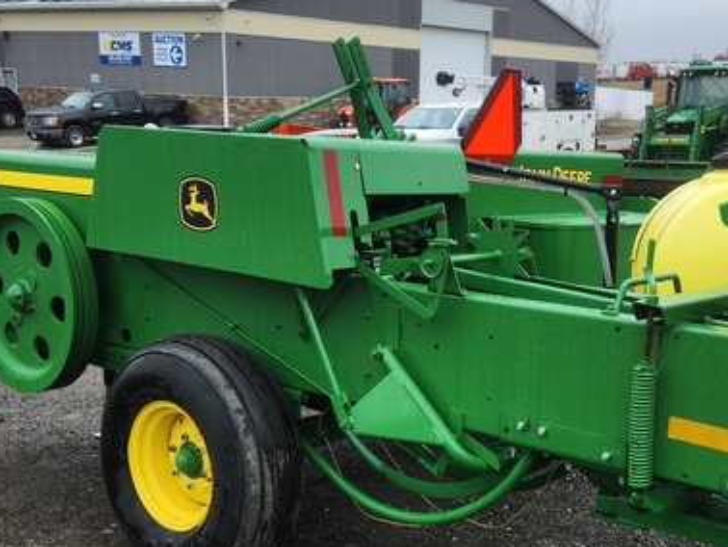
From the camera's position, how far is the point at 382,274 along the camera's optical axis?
3452mm

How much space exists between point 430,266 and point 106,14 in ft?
105

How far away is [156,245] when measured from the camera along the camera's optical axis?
3.88 metres

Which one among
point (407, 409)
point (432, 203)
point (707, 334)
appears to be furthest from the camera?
point (432, 203)

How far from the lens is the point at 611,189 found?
438cm

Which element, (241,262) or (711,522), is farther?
(241,262)

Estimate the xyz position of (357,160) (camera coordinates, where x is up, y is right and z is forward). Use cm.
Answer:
(36, -2, 350)

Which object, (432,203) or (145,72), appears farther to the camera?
(145,72)

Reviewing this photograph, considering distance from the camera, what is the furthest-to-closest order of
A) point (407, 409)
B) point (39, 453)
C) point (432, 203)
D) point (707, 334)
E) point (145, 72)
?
point (145, 72) > point (39, 453) > point (432, 203) > point (407, 409) > point (707, 334)

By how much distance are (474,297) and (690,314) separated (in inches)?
26.7

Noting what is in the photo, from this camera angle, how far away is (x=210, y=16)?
3122cm

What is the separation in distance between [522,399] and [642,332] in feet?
1.47

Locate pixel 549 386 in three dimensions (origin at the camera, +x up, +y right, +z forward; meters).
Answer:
(-0.32, 0.53, 2.98)

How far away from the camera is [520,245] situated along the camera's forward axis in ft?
14.0

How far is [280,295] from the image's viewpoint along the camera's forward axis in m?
3.72

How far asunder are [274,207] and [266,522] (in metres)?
1.03

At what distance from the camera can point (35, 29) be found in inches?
1399

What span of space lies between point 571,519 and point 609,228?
123cm

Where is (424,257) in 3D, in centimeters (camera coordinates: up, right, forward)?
(5, 19, 331)

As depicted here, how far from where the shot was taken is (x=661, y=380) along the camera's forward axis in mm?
2751

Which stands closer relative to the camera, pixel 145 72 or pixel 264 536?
pixel 264 536

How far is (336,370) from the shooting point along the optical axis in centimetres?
362

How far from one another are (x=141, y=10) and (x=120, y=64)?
1.89 meters
